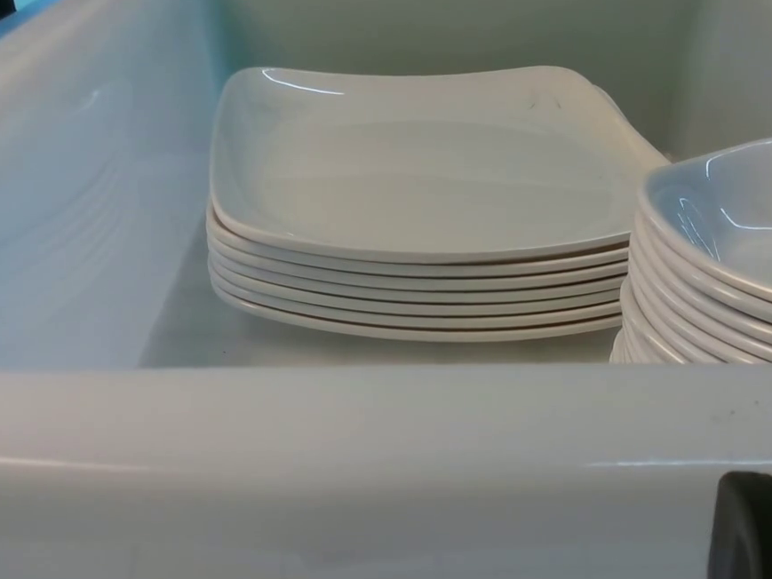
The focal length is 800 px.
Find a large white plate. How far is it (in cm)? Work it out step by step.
Pixel: (475, 167)
Opposite edges: (211, 166), (663, 164)
Size in the image = sqrt((663 - 211)^2 + (166 - 164)^2) = 452 px
True size: about 23.6 cm
Depth = focal length * true size / size in the image = 800 * 23.6 / 452 = 41.8 cm
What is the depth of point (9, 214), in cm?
26.9
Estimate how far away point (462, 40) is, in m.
0.57
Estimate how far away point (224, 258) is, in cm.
35.6
